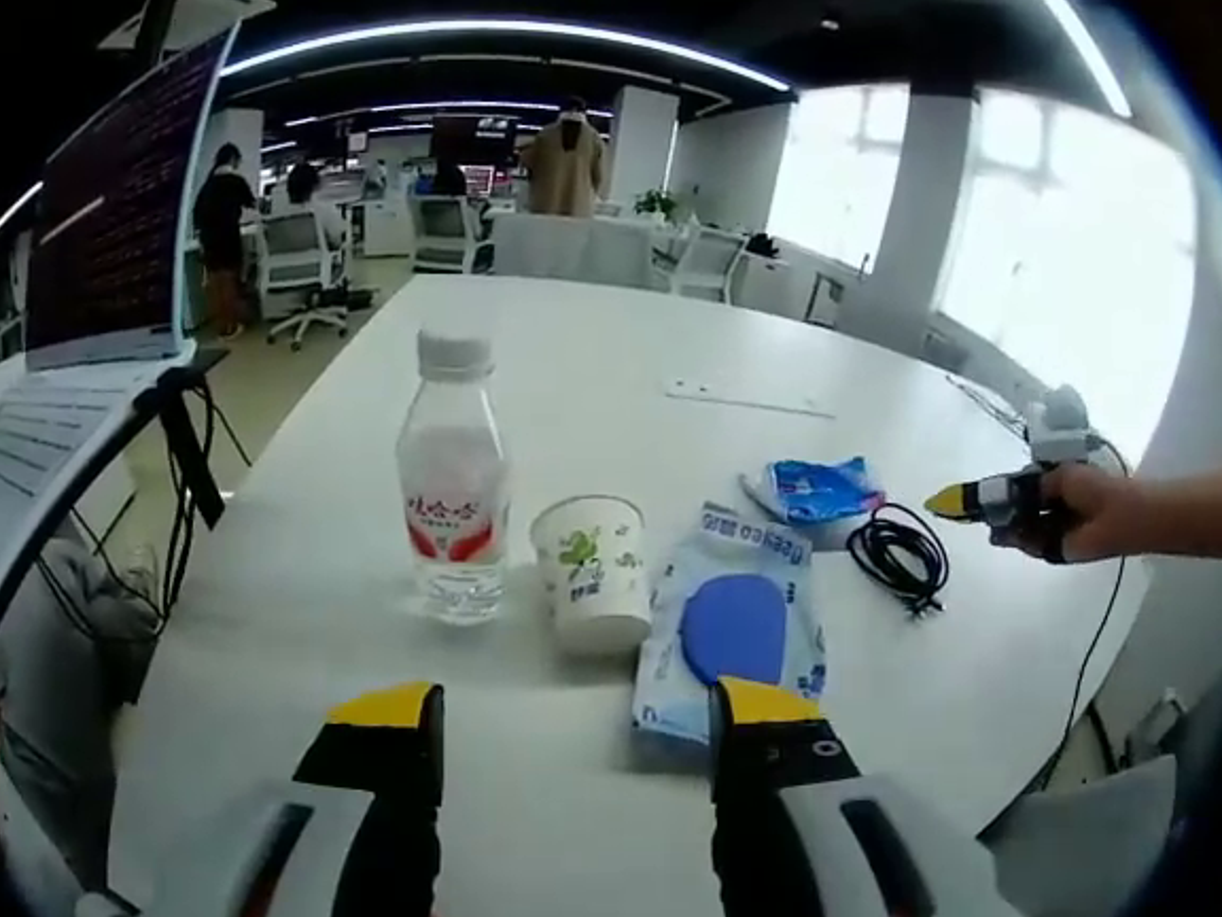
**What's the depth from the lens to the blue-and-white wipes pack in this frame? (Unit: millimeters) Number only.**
263

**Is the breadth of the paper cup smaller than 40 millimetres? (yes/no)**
No

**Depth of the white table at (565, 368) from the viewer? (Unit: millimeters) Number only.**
571

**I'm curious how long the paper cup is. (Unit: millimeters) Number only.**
94

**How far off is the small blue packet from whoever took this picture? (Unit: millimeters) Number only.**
373

